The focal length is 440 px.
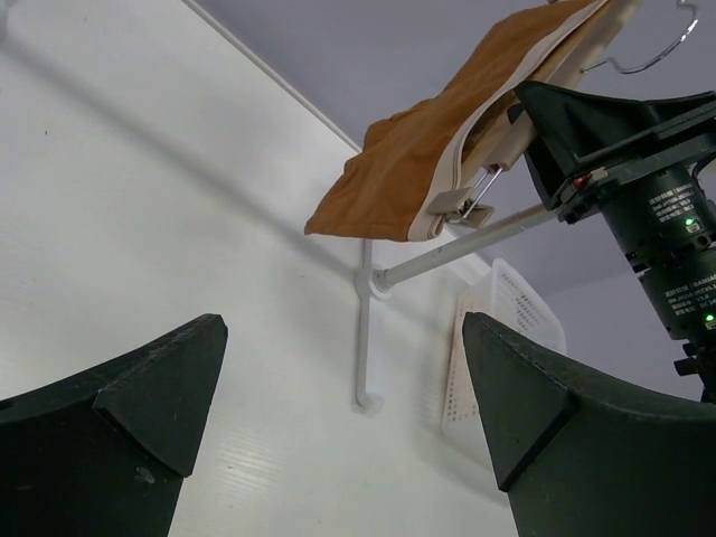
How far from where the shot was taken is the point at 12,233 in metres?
0.37

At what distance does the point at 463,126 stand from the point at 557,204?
94mm

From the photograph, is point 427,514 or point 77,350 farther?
point 427,514

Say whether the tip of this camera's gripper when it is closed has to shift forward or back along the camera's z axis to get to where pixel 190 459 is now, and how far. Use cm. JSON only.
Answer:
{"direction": "back", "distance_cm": 2.7}

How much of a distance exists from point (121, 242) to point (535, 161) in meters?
0.39

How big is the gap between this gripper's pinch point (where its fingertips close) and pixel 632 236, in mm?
239

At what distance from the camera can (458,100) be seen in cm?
39.2

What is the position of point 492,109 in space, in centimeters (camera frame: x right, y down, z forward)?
(10.3, -13.0, 34.0)

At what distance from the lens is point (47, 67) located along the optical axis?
430 millimetres

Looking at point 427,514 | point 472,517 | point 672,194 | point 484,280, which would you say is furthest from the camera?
point 484,280

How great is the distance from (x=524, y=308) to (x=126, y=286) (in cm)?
70.2

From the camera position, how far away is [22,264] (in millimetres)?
366

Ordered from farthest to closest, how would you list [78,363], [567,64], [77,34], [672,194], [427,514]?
[427,514], [77,34], [78,363], [567,64], [672,194]

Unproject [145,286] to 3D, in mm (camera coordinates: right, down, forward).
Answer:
(-213, 12, 432)

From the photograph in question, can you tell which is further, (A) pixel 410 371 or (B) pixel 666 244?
(A) pixel 410 371

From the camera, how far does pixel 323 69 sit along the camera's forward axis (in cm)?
66.7

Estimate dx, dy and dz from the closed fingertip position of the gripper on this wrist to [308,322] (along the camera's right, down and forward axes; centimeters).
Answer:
(-6.2, 4.5, 41.3)

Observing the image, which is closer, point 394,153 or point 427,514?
point 394,153

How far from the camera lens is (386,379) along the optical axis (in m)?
0.63

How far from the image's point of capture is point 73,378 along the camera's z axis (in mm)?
92

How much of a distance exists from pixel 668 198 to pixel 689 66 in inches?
16.54

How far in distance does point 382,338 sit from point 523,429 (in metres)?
0.53

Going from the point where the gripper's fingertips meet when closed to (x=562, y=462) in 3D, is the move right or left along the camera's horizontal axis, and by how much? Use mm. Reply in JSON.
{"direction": "right", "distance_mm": 44}

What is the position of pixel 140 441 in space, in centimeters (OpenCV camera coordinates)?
(-4.8, 3.6, 9.4)

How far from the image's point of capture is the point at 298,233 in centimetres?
59.7

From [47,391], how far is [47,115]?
44.5cm

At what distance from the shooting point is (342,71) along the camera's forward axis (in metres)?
0.66
